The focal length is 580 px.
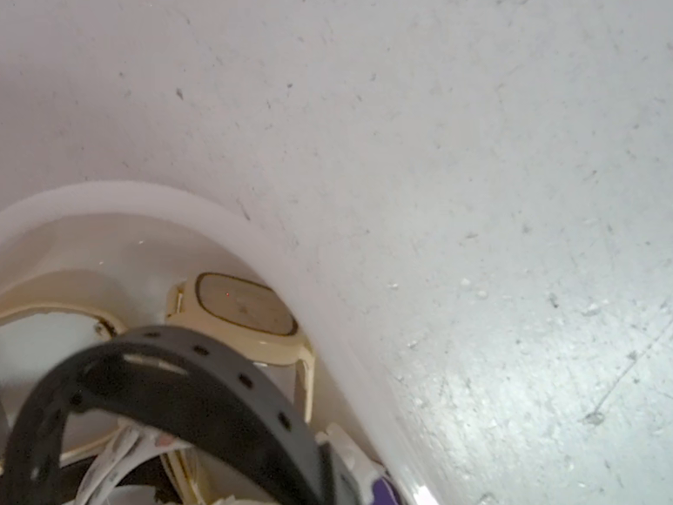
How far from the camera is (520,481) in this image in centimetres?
19.5

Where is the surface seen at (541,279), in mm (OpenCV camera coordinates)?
(55, 8, 185)

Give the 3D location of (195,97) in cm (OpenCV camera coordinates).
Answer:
(-4.1, -4.2, 16.5)

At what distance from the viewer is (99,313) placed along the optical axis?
162 mm

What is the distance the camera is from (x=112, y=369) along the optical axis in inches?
3.17

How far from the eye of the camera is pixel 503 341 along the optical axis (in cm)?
18.7

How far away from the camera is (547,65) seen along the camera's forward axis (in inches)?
6.85

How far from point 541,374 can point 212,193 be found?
0.109 meters

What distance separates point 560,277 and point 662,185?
34 mm

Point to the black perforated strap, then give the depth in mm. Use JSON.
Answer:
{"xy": [181, 381], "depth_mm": 83}

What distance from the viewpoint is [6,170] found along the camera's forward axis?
163mm

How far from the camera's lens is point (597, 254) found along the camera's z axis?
185 millimetres

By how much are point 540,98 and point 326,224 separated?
6.4 cm

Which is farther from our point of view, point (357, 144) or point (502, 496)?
point (502, 496)

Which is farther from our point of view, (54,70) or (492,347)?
(492,347)

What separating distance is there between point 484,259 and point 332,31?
0.074 m

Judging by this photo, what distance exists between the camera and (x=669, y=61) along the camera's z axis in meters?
0.177

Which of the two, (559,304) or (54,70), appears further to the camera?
(559,304)
